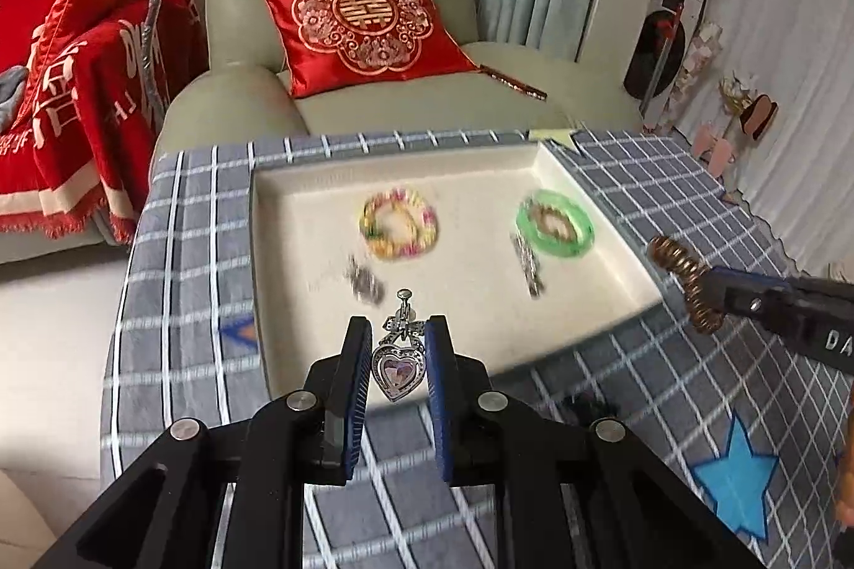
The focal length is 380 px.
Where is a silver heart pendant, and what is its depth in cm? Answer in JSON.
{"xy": [400, 369], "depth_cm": 12.4}
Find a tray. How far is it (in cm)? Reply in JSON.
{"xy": [303, 210], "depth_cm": 31.7}
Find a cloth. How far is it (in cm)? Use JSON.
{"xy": [406, 540], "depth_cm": 15.4}
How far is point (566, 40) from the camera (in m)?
0.932
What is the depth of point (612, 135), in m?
0.485
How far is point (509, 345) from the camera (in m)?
0.244
